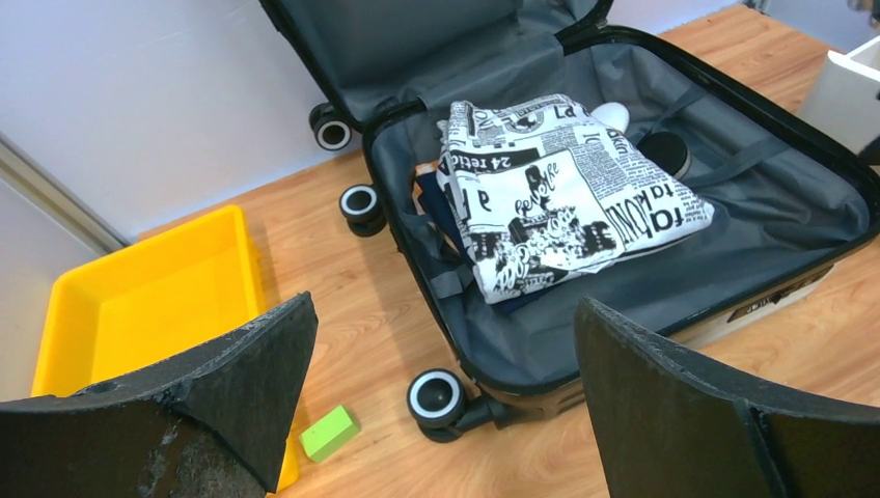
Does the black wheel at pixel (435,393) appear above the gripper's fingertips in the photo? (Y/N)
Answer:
N
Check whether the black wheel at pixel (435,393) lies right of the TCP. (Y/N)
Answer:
N
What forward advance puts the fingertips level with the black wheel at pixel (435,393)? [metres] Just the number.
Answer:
0.076
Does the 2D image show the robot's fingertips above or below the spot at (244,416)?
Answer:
above
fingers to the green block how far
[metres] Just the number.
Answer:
0.335
